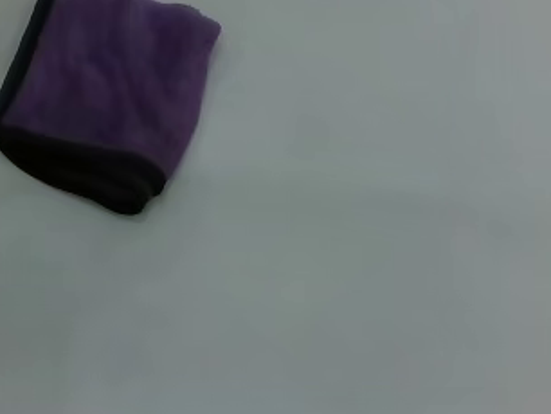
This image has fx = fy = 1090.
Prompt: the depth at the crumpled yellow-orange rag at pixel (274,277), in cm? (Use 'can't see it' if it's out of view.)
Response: can't see it

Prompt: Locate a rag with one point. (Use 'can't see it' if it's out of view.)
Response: (108,89)

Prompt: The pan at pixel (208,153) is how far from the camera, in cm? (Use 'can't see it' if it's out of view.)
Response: can't see it

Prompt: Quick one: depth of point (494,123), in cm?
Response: 60.2 centimeters

